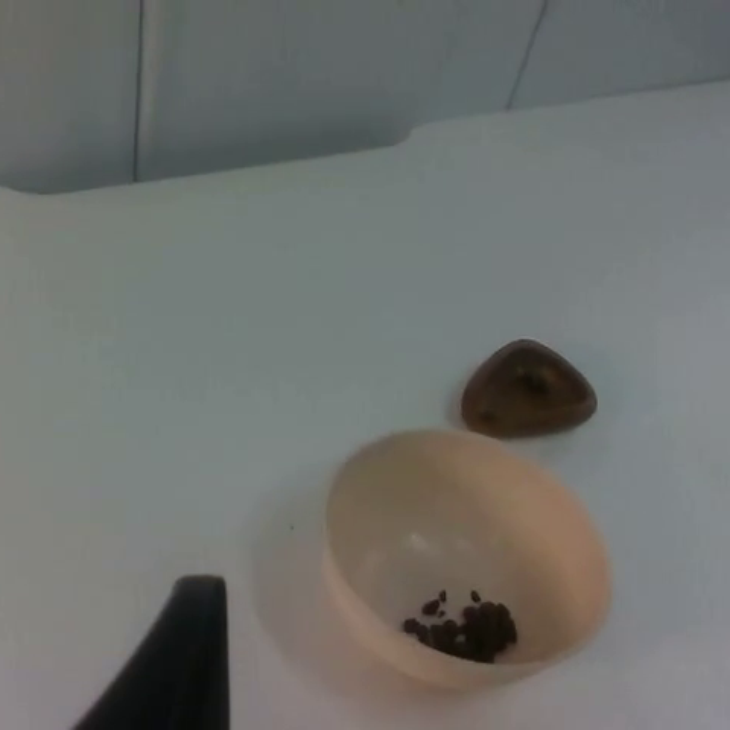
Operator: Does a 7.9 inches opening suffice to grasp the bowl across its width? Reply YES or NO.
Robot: YES
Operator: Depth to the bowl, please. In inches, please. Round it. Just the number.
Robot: 21
